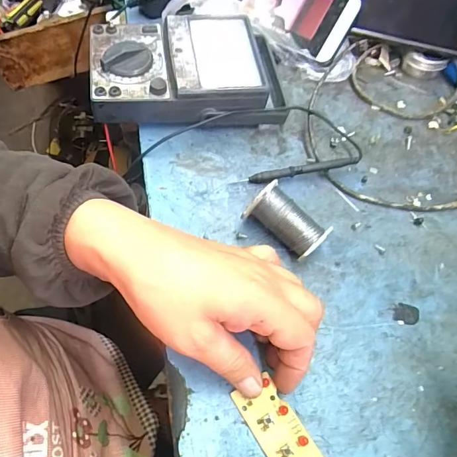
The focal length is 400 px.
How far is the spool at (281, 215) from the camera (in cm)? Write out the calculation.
Edges: (256, 195), (317, 248)
Physical size ≈ 6.6 cm
Apparent size = √((317 - 256)² + (248 - 195)²) = 81 px
Depth = focal length × physical size / apparent size = 400 × 6.6 / 81 = 32.6 cm
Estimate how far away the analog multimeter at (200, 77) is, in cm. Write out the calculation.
Edges: (90, 69), (275, 71)
Physical size ≈ 18.8 cm
Apparent size = √((275 - 90)² + (71 - 69)²) = 185 px
Depth = focal length × physical size / apparent size = 400 × 18.8 / 185 = 40.6 cm
